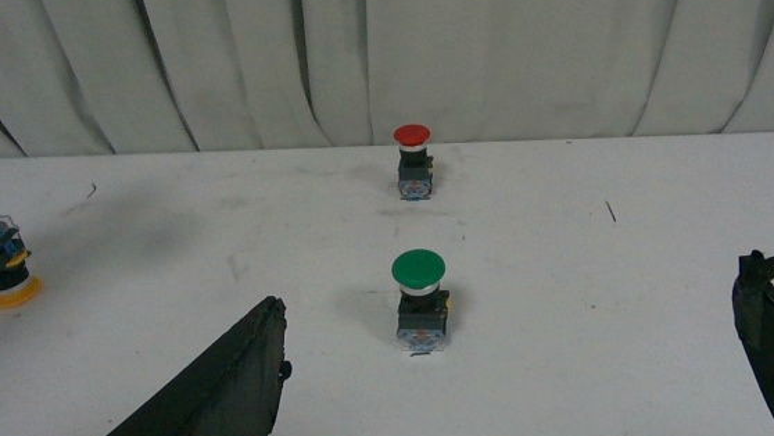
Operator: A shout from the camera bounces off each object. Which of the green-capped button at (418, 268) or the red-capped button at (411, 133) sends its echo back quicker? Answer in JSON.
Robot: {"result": "the green-capped button"}
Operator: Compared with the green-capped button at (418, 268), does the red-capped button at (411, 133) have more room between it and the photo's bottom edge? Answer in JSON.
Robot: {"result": "yes"}
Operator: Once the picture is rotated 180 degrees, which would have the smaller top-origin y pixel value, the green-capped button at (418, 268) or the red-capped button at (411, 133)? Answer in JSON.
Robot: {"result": "the green-capped button"}
